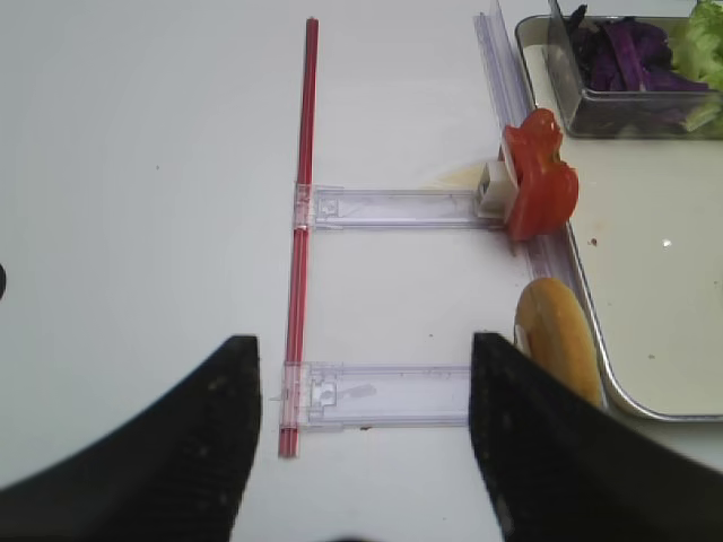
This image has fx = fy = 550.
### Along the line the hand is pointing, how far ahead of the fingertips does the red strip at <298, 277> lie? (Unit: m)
0.240

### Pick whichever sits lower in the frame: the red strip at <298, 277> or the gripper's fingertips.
the gripper's fingertips

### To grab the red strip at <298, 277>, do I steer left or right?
left

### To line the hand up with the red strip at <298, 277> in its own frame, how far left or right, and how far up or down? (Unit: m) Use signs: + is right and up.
(-0.042, -0.088)

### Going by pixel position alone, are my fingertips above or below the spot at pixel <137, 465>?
above

